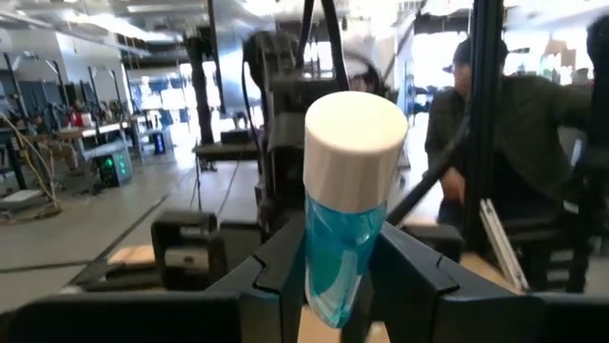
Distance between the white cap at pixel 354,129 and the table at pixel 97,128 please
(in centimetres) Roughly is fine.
Roughly 504 centimetres in a straight line.
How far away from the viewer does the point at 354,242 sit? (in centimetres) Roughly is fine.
Around 8 centimetres.
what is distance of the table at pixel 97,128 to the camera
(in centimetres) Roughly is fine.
Somewhere near 416 centimetres.
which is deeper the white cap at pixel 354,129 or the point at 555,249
It would be the point at 555,249.
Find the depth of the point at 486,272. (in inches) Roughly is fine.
Roughly 21 inches.
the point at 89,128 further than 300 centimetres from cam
Yes.
